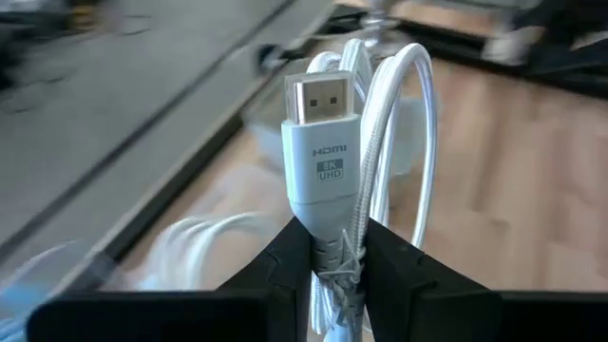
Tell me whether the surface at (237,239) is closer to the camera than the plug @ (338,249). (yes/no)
no
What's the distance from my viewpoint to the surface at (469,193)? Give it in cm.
37.2 cm
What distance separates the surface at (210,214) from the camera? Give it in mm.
372 mm
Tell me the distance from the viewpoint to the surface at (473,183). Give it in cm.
37.9 cm
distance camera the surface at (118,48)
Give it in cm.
220.8 cm
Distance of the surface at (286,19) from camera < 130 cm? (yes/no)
no
